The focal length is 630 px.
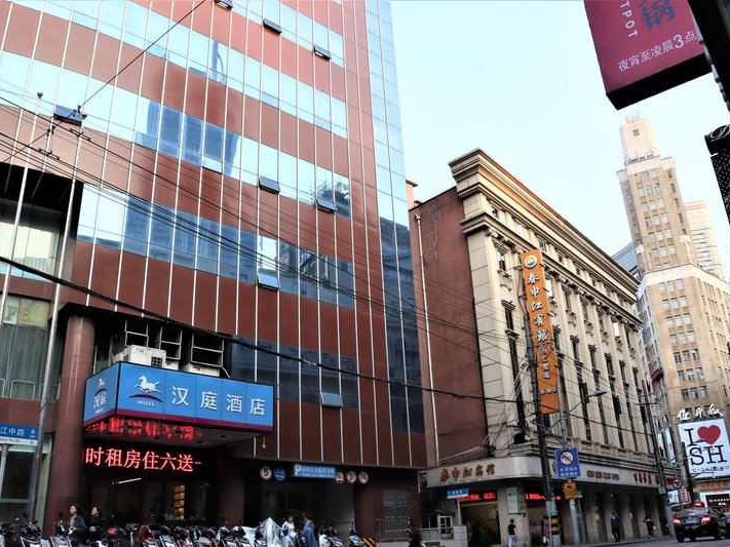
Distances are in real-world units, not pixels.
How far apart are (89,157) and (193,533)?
1545 centimetres

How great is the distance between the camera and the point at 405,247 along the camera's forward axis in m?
37.1

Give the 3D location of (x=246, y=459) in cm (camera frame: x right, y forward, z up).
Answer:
(-503, 2681, -792)

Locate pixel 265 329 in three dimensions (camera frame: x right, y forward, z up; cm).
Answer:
(-454, 2868, -257)

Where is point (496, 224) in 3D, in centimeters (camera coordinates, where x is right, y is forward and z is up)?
(882, 4275, 331)

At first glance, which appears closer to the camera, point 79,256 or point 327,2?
point 79,256

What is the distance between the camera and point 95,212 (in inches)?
973

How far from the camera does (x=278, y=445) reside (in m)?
27.3

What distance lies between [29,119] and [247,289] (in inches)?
439

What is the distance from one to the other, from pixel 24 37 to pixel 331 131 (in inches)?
633

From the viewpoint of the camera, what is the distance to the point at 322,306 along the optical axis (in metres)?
31.5

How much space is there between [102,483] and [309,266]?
44.3ft

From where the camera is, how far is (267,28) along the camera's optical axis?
3474 cm

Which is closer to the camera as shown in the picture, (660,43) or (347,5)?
(660,43)

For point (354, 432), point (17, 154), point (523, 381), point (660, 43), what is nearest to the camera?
point (660, 43)

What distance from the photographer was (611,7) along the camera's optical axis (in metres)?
8.66

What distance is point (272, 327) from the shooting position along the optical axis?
29.0 meters

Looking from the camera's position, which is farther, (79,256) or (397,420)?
(397,420)

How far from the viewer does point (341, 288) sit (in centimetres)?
3264

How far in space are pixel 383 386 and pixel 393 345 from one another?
2.50m

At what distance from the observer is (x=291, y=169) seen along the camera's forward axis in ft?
108

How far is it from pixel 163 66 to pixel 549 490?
26215 millimetres

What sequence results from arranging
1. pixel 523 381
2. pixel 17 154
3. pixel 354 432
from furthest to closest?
pixel 523 381, pixel 354 432, pixel 17 154
